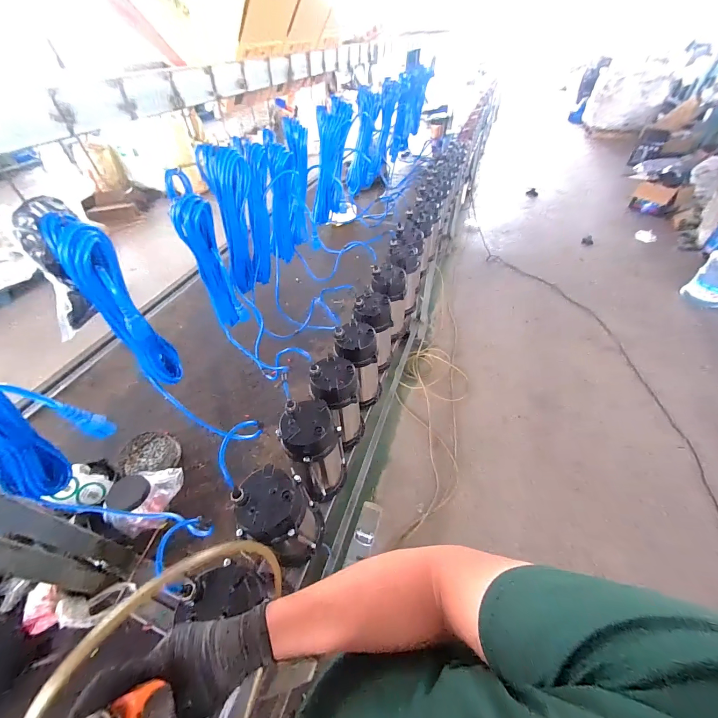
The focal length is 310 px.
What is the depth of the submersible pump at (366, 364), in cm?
92.6
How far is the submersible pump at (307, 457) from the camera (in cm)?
73.8
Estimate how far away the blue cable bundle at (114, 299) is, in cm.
54.6
